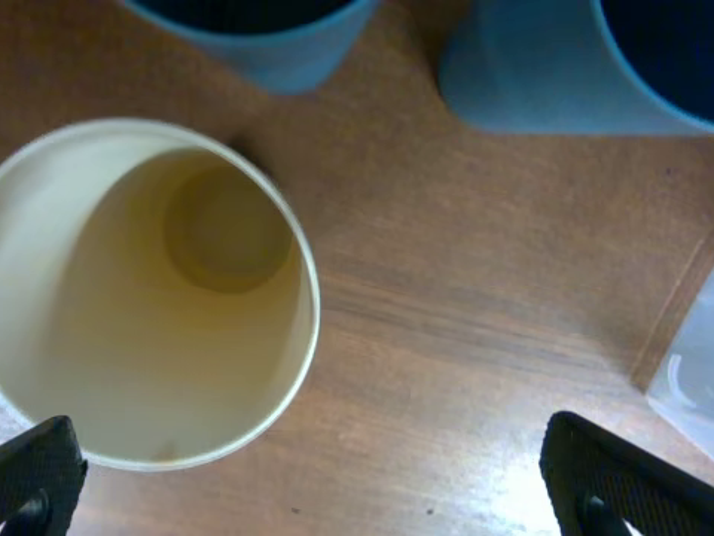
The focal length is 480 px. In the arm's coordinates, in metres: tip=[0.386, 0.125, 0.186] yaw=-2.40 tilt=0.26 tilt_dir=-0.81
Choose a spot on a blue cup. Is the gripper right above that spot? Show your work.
Blue cup: at (561, 66)
Going straight down, the gripper lands at: (313, 377)
Offset right in the image ≈ 0.068 m
Offset up in the image ≈ 0.082 m
Image right, in the arm's axes = (cos(yaw), sin(yaw)) = (cos(-2.40), sin(-2.40)) = (-0.737, -0.675)
Image up, in the arm's axes = (-sin(yaw), cos(yaw)) = (0.675, -0.737)
Move = offset right × image right + offset up × image up = 0.068 × (-0.737, -0.675) + 0.082 × (0.675, -0.737) = (0.005, -0.106) m
Target = tip + move = (0.386, 0.125) + (0.005, -0.106) = (0.391, 0.019) m
Distance to move = √(0.005² + (-0.106)²) = 0.106 m
Lined up (within 0.02 m)? 0.106 ≥ 0.02, so no
